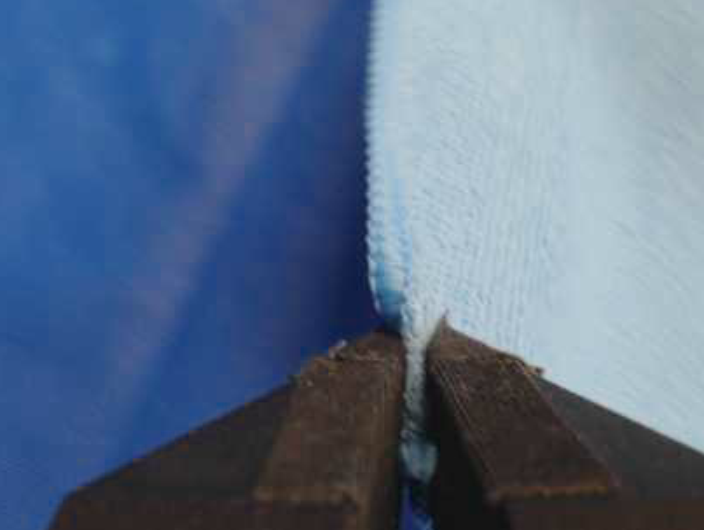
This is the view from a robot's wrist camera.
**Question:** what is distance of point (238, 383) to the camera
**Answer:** 21.3 centimeters

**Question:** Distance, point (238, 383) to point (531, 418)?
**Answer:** 11.5 centimeters

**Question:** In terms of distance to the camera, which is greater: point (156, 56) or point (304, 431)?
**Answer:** point (156, 56)

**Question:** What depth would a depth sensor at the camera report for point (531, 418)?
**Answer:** 10.5 centimeters

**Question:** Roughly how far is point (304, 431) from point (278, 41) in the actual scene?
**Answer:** 15.7 centimeters

